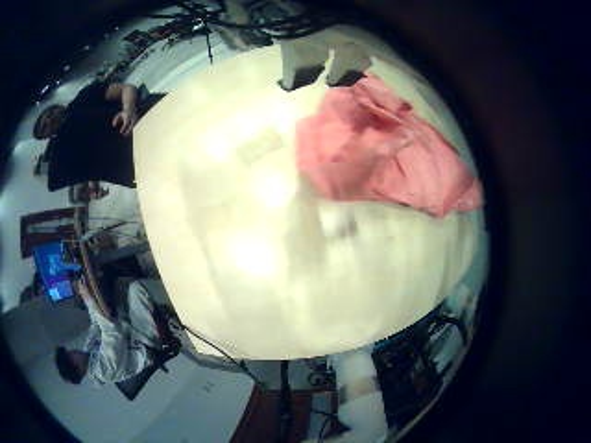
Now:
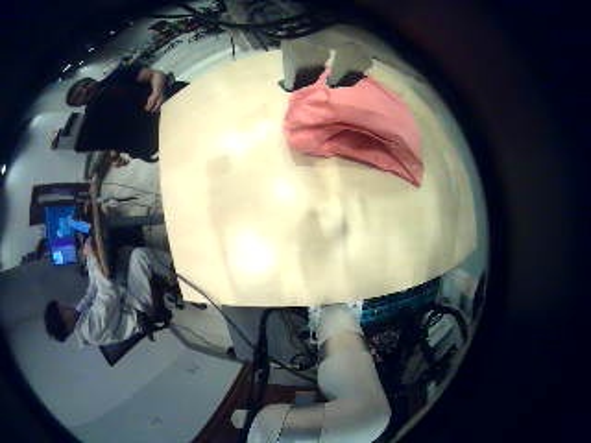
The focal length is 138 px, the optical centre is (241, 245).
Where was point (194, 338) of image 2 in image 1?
[204, 354]
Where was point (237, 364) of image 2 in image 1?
[250, 379]
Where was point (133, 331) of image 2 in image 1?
[145, 364]
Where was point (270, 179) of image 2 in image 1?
[287, 240]
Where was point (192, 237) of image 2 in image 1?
[197, 298]
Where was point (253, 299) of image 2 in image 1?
[273, 354]
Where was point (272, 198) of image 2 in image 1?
[290, 263]
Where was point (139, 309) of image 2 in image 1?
[147, 343]
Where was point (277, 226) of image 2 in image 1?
[298, 292]
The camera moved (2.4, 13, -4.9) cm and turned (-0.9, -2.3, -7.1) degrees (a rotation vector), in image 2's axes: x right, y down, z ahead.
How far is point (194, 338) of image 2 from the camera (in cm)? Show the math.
Match in image 1: (204, 354)
Lens distortion: too large to triangulate
Depth ~ 153.7 cm
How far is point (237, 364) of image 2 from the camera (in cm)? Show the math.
Match in image 1: (250, 379)
Lens distortion: too large to triangulate
Depth ~ 125.6 cm
